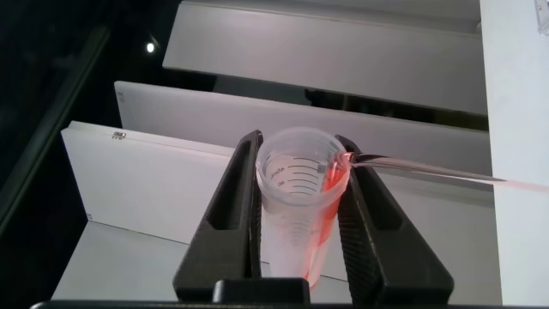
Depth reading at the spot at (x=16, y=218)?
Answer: roughly 1.79 m
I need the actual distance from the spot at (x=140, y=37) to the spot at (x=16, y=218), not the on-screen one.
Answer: roughly 1.65 m
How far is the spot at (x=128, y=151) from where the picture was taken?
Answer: roughly 0.95 m
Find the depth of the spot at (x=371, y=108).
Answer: roughly 1.46 m
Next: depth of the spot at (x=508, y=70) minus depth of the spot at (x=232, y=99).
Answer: roughly -0.74 m
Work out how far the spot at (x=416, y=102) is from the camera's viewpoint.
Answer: roughly 1.37 m
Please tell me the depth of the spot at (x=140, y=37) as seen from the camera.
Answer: roughly 2.40 m
